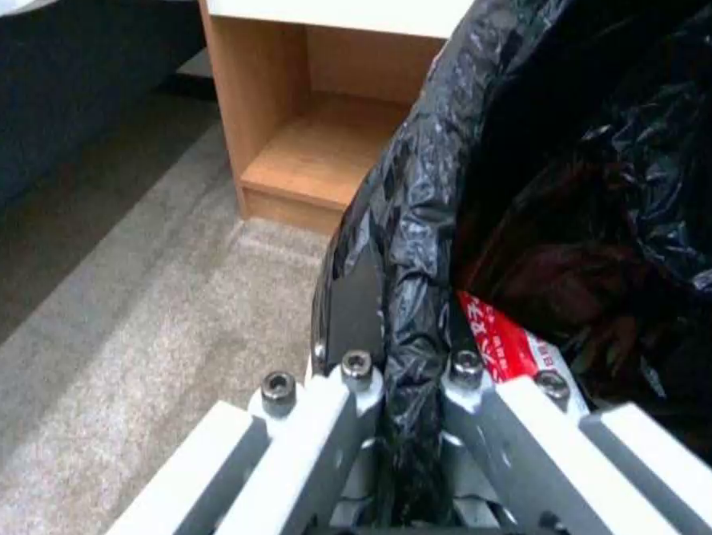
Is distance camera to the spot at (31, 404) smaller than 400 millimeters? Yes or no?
no
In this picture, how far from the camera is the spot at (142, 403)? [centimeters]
about 50.6 centimeters
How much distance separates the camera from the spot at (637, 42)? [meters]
about 0.164 meters
